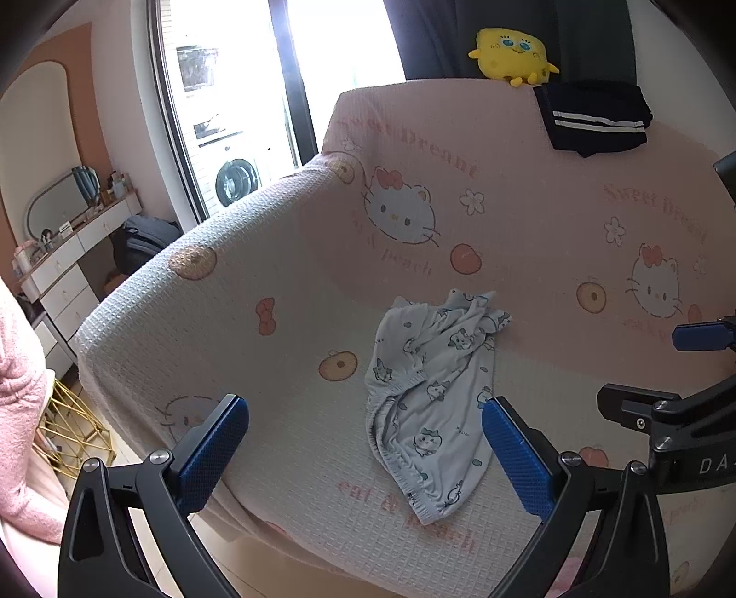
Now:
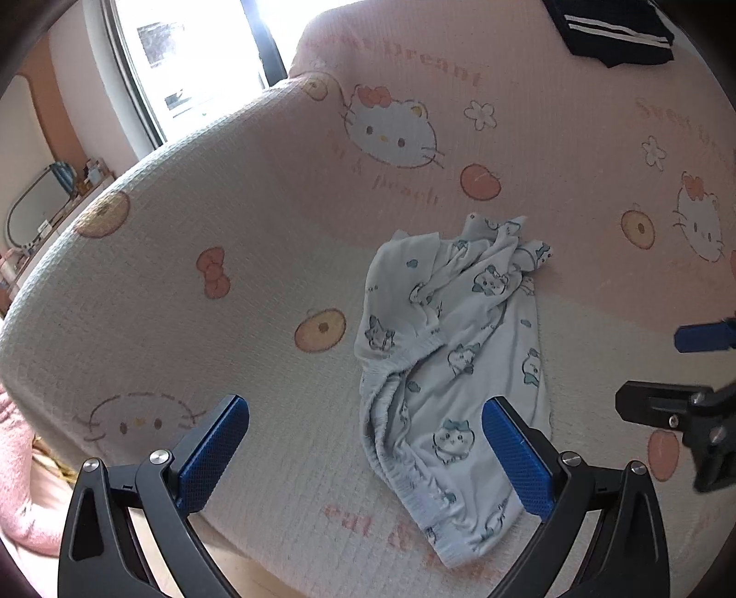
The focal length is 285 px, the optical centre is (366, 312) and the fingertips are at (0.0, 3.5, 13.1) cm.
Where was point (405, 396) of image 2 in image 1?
[397, 411]
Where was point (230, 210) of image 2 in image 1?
[281, 272]
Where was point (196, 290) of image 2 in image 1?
[252, 327]
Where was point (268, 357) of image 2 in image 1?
[299, 381]
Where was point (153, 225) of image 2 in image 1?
[231, 277]
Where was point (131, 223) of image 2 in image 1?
[216, 273]
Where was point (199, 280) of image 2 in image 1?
[256, 320]
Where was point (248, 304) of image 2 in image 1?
[287, 342]
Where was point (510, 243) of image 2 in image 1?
[478, 312]
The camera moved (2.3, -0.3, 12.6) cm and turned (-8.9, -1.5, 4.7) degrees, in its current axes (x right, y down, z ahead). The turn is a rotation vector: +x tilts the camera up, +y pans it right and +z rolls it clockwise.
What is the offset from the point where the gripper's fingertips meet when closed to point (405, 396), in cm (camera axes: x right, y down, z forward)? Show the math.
Same point in image 1: (397, 411)
Lens distortion: too large to triangulate
Depth ≈ 23.7 cm
Right of the camera ≈ 3.4 cm
Down from the camera ≈ 7.3 cm
From the fingertips = (right, down, depth) - fingertips = (3.4, 7.3, 23.7) - (0.0, 3.5, 13.1) = (3.4, 3.8, 10.6) cm
If I closed now, would that point be between the fingertips? no
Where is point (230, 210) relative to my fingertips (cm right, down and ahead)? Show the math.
Same point in image 1: (281, 272)
Lens distortion: too large to triangulate
Depth ≈ 25.7 cm
Right of the camera ≈ -14.0 cm
Down from the camera ≈ -10.5 cm
From the fingertips = (right, down, depth) - fingertips = (-14.0, -10.5, 25.7) - (0.0, 3.5, 13.1) = (-14.0, -14.0, 12.6) cm
If I closed now, would that point be between the fingertips? no
